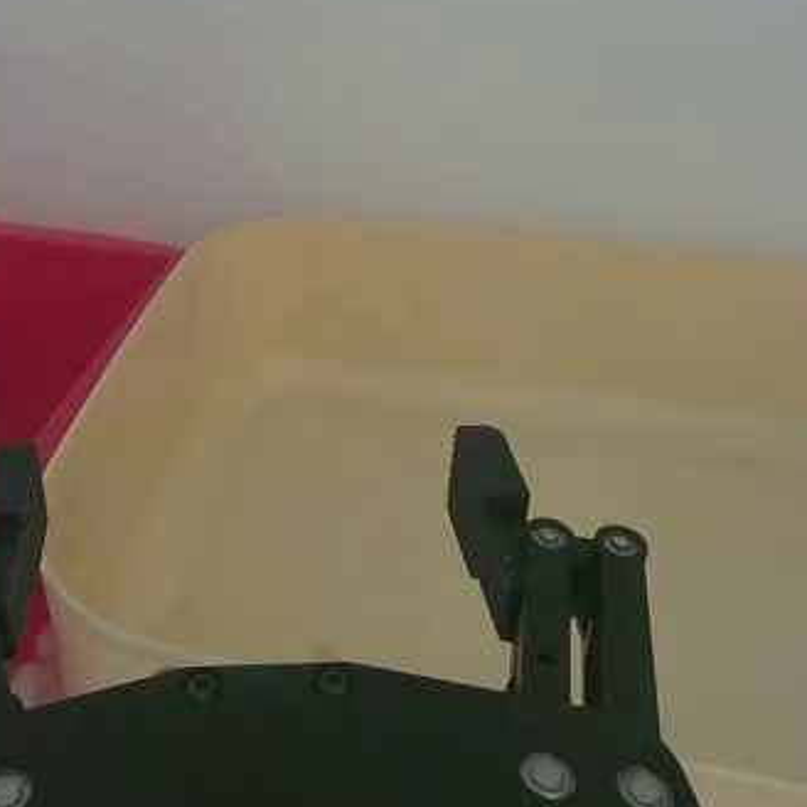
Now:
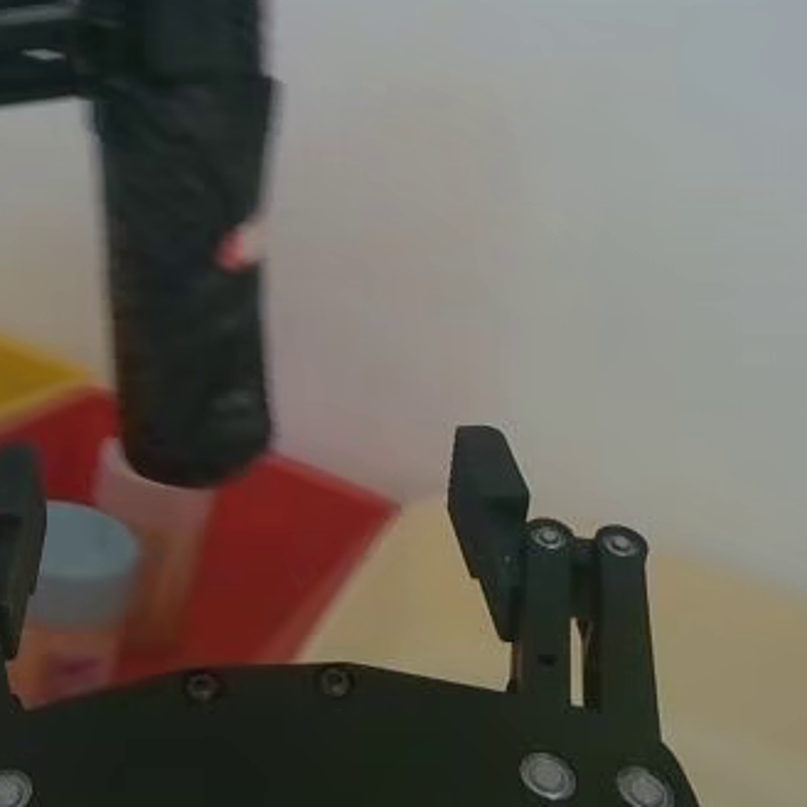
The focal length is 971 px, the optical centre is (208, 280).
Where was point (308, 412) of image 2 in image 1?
[83, 176]
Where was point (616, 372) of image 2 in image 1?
[378, 53]
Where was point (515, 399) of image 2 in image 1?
[285, 108]
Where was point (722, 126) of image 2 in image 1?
out of view
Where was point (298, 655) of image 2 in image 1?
[65, 441]
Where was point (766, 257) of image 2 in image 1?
out of view
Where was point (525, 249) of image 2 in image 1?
out of view
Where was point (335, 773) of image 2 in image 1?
on the gripper
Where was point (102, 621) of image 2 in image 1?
out of view
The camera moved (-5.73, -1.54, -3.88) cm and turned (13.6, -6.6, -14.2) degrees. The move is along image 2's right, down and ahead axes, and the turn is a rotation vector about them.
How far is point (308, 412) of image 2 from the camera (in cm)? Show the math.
Match in image 1: (83, 176)
Lens distortion: small
With the camera's turn undone = (83, 176) rotated by (-13.6, 6.6, 14.2) degrees = (196, 392)
Parallax in x = 196 - 308 = -112 px
Pixels from centre = 196 - 208 = -12 px
Depth = (focal length * move right - pixels from centre * move ahead) / parallax = (971 * (-5.73) - (-12) * (-3.88)) / (-112) = (-5563.83 - 46.56) / (-112) = -5610.39 / (-112) = 50.1 cm
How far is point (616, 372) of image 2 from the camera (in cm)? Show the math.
Match in image 1: (378, 53)
Lens distortion: small
With the camera's turn undone = (378, 53) rotated by (-13.6, 6.6, 14.2) degrees = (514, 345)
Parallax in x = 514 - 616 = -102 px
Pixels from centre = 514 - 208 = 306 px
Depth = (focal length * move right - pixels from centre * move ahead) / parallax = (971 * (-5.73) - 306 * (-3.88)) / (-102) = (-5563.83 - (-1187.28)) / (-102) = -4376.55 / (-102) = 42.9 cm
